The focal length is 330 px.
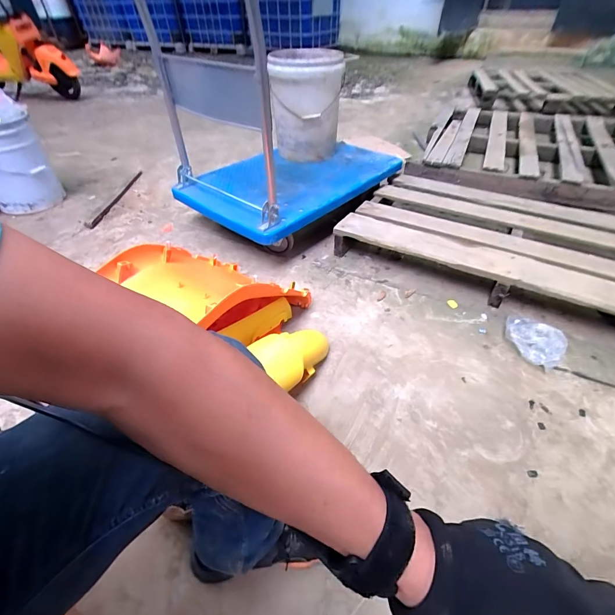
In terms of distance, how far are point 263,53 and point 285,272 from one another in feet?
2.029

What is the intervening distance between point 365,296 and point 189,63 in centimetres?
90.1

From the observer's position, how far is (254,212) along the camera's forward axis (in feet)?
3.617

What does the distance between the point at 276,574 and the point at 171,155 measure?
235.6cm

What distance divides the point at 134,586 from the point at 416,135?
2479mm

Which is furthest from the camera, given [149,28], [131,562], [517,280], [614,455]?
[149,28]

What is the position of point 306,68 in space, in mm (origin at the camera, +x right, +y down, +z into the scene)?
(-5, -875, 1202)

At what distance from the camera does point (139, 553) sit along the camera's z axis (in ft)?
1.884

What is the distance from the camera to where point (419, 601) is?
0.616 ft

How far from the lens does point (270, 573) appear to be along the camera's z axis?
1.827ft

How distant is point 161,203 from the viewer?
159.0cm

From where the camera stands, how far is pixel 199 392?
7.11 inches

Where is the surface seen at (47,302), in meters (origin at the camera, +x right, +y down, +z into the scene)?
(-0.125, -0.002, 0.159)

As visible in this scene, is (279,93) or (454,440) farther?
(279,93)

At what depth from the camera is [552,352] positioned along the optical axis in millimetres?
837

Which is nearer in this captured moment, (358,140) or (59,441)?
(59,441)

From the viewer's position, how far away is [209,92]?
1.019 metres

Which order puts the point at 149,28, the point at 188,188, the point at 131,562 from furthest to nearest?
the point at 188,188 → the point at 149,28 → the point at 131,562

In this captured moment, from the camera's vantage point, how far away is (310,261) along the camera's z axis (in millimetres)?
1182

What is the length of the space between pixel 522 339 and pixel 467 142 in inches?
55.37

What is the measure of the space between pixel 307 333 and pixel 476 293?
60.3 cm

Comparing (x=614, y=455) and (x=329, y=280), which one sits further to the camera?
(x=329, y=280)

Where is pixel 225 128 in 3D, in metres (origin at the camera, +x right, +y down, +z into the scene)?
(-0.558, -1.213, 2.231)
